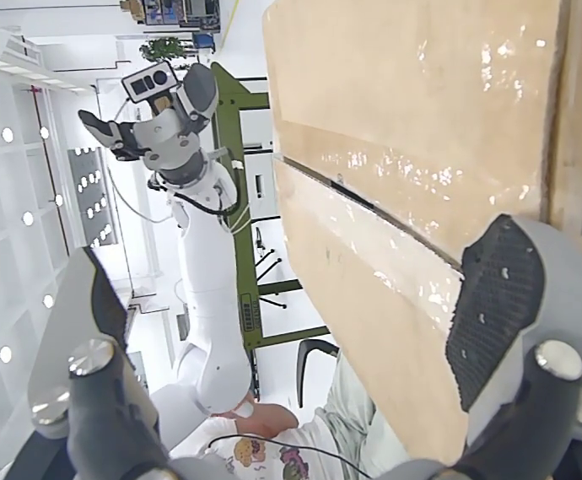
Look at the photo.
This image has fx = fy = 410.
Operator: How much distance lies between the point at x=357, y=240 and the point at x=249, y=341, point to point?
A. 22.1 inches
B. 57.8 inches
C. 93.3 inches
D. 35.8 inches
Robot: D
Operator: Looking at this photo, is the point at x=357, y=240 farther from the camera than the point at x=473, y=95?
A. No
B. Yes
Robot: B
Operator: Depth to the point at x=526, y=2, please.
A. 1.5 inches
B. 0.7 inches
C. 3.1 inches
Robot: C
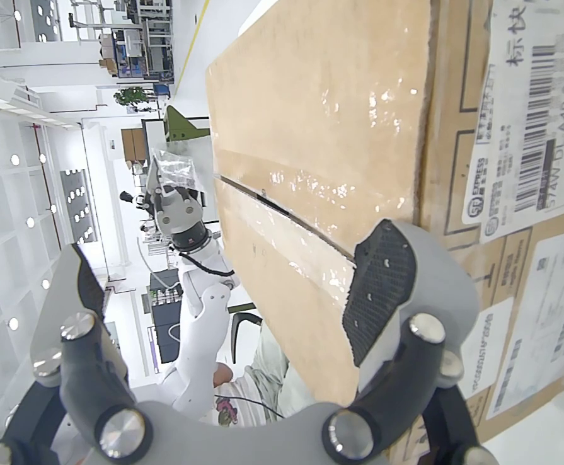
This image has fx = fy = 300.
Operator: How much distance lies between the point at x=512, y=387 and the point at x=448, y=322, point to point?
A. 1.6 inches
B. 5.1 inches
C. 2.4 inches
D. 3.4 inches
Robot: B
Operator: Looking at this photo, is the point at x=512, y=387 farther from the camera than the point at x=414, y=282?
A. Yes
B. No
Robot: A
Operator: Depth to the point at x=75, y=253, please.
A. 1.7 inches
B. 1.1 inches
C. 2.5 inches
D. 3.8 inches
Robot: D
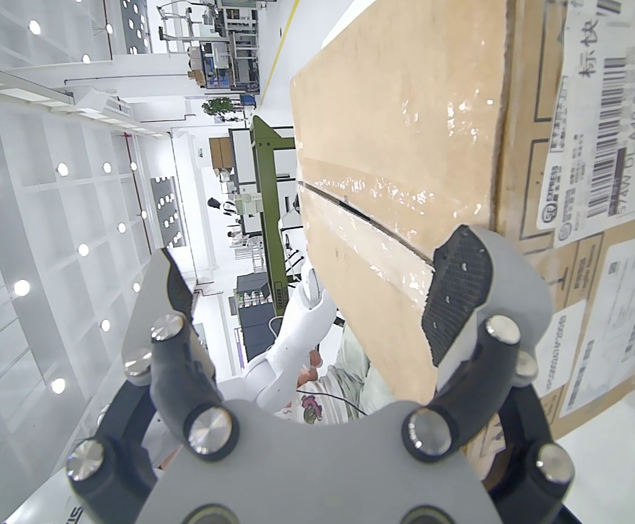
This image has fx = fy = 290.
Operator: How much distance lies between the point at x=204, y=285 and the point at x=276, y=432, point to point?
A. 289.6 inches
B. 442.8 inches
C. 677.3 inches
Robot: A
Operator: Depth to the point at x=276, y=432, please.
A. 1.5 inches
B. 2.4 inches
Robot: B
